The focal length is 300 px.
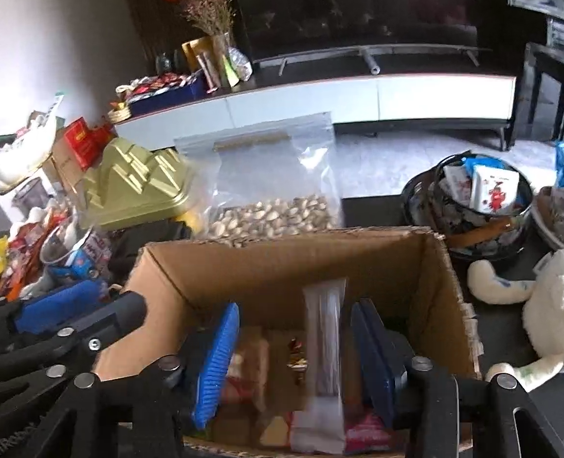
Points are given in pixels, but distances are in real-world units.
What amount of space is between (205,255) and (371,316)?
0.166m

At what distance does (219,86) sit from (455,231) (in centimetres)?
126.4

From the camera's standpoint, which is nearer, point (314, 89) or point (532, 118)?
point (314, 89)

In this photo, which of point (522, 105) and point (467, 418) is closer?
point (467, 418)

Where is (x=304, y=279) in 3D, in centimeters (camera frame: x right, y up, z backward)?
(1.9, -4.2, -24.4)

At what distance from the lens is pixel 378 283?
9.38 inches

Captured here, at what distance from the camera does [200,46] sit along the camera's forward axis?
1.254m

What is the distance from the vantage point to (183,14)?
3.659 ft

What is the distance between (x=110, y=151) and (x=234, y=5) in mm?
1211

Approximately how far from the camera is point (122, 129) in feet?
4.324

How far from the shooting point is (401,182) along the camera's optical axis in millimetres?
1117

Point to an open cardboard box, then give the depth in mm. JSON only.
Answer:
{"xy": [290, 265], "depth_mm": 233}

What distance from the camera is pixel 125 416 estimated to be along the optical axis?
63 mm

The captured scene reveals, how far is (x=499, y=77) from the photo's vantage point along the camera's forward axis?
91.4 centimetres

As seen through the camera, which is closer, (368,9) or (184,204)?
(184,204)

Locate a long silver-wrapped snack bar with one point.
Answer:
[323, 362]

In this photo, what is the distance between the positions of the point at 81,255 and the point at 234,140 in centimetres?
23.6

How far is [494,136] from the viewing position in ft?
4.004

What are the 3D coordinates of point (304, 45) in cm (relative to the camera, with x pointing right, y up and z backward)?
(10.0, 88.7, -125.9)
